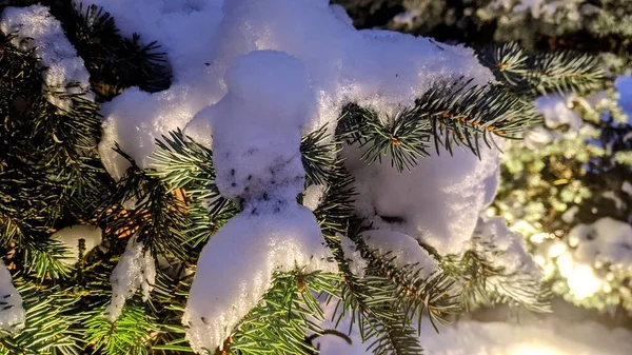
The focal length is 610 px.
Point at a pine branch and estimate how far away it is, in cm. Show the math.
Location: (437, 122)
Endpoints: (342, 139), (532, 105)
Span in the image = √((532 - 342)² + (139 - 105)²) = 193 px
Physical span ≈ 15.0 cm
Depth = focal length × physical span / span in the image = 610 × 15.0 / 193 = 47.4 cm
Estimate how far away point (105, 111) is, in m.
0.482
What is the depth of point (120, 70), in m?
0.523
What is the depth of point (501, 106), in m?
0.469
